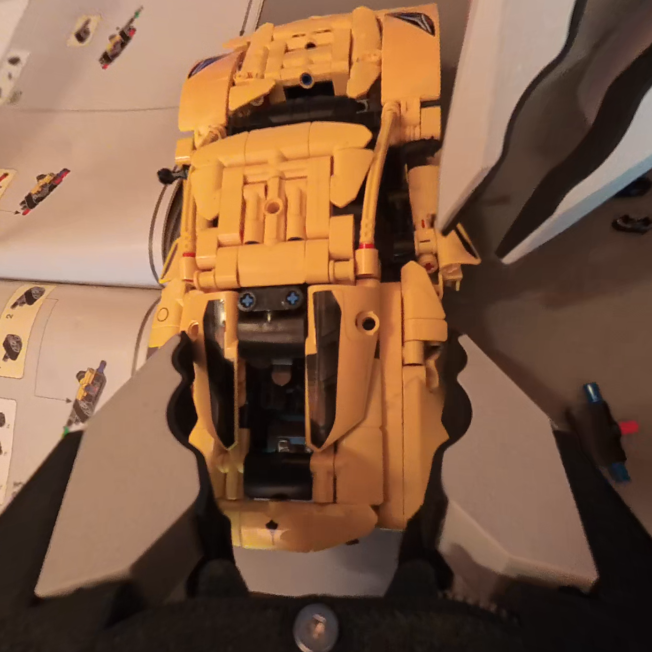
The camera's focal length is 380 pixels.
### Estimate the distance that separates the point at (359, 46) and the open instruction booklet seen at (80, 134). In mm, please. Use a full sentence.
As the crow flies, the point at (359, 46) to the open instruction booklet seen at (80, 134) is 185 millimetres.

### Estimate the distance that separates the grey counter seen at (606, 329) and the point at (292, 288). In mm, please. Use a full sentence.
As the crow flies, the grey counter seen at (606, 329) to the point at (292, 288) is 140 millimetres.

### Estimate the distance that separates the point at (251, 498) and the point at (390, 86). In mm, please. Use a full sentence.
As the crow flies, the point at (251, 498) to the point at (390, 86) is 167 millimetres.

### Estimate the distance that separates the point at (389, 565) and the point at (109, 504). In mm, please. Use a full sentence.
As the crow flies, the point at (389, 565) to the point at (109, 504) is 128 millimetres.

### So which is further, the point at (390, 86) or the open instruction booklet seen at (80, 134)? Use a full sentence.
From the camera's viewpoint, the farther of the point at (390, 86) and the open instruction booklet seen at (80, 134) is the open instruction booklet seen at (80, 134).

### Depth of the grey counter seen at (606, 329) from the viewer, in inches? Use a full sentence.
The camera sees the grey counter seen at (606, 329) at a depth of 6.5 inches.

